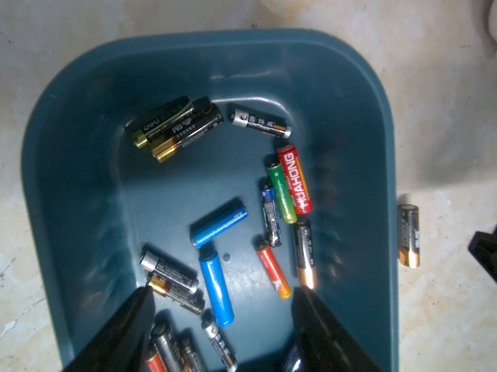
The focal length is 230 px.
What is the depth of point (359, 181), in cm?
13.3
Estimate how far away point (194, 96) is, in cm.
15.3
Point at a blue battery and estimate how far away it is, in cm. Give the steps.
Pixel: (216, 288)
Endpoints: (206, 250), (227, 326)
Size in the image = √((227 - 206)² + (326 - 250)²) = 79 px
Real size ≈ 5.4 cm
Distance from the camera = focal length × real size / size in the image = 230 × 5.4 / 79 = 15.7 cm
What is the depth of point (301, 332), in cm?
7.9
